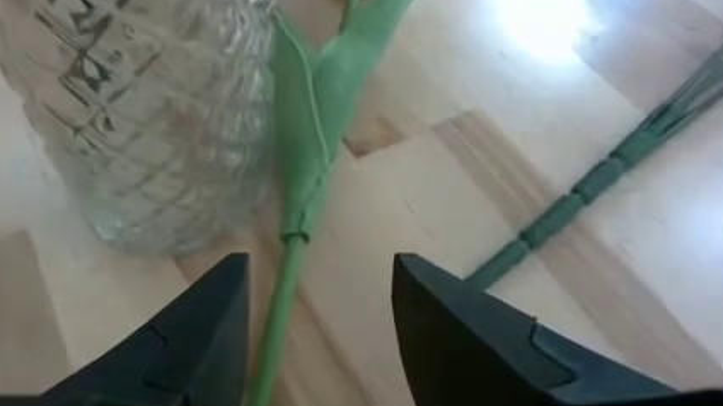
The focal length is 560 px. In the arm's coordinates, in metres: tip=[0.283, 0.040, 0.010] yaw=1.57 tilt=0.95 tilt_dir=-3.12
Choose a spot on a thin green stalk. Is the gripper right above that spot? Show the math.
Thin green stalk: pixel (275, 336)
Where the gripper would land: (329, 324)
Error right in the image ≈ -0.012 m
Error up in the image ≈ -0.004 m
Image right, in the arm's axes = (cos(yaw), sin(yaw)) = (cos(1.57), sin(1.57)) = (0.001, 1.000)
Image up, in the arm's axes = (-sin(yaw), cos(yaw)) = (-1.000, 0.001)
Move = error right × image right + error up × image up = -0.012 × (0.001, 1.000) + (-0.004) × (-1.000, 0.001) = (0.004, -0.012) m
New position = tip + move = (0.283, 0.040) + (0.004, -0.012) = (0.287, 0.028) m
Distance to move = √(0.004² + (-0.012)²) = 0.013 m
Lined up (within 0.02 m)? 0.013 < 0.02, so yes
